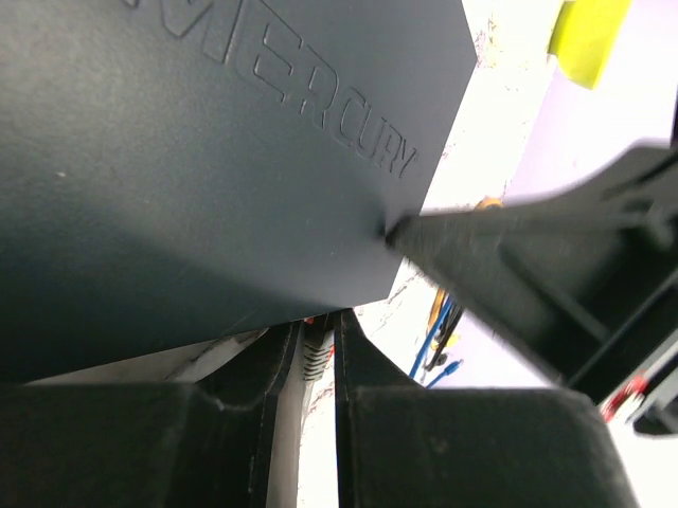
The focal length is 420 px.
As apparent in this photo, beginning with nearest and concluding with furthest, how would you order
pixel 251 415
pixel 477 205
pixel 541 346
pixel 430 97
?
pixel 251 415, pixel 430 97, pixel 541 346, pixel 477 205

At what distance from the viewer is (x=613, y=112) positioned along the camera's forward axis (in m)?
0.57

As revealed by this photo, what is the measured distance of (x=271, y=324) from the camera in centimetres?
9.5

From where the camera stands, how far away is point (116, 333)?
5.7cm

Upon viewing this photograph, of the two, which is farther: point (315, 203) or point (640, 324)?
point (640, 324)

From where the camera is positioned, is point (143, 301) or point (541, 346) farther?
point (541, 346)

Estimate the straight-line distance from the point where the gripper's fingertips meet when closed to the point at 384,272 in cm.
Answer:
2.6

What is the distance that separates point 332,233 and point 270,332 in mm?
30

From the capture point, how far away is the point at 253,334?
13.7cm

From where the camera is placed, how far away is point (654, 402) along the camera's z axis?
0.14 m

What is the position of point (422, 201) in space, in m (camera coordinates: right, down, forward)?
(0.030, -0.022, 0.156)

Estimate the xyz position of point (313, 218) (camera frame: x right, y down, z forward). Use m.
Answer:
(-0.006, -0.009, 0.091)

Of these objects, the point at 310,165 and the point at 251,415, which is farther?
the point at 310,165

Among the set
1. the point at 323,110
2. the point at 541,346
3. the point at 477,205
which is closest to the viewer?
the point at 323,110

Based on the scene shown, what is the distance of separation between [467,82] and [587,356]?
10.5cm

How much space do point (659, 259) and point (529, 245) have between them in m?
0.05

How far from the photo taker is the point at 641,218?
134 millimetres

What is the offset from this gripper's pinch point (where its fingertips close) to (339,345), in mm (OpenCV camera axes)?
(6, 2, -51)

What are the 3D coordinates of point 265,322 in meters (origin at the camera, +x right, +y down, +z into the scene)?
(-0.017, 0.014, 0.092)

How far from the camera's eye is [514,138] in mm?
471

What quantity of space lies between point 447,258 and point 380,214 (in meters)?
0.03

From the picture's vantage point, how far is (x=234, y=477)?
0.05 metres

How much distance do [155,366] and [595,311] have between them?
0.476ft

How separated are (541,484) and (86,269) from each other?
0.05 meters

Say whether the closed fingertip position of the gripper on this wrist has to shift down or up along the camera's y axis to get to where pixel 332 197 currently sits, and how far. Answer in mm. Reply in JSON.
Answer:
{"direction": "up", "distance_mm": 33}

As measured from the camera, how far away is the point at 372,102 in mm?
94

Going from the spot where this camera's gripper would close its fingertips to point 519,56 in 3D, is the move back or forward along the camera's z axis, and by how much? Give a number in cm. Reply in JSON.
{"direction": "forward", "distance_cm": 19.0}
